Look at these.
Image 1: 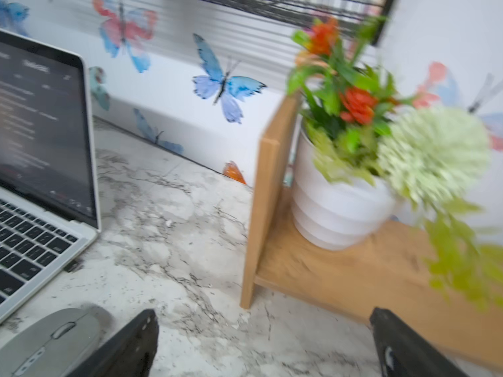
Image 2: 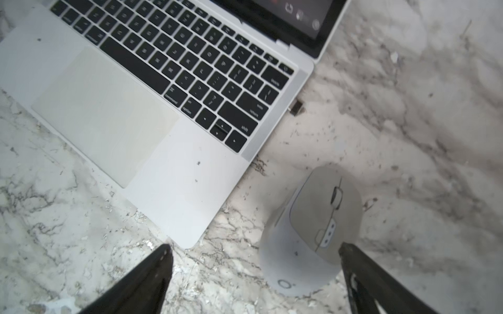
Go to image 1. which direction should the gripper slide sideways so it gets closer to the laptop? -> left
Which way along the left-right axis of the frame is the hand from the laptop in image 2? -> right
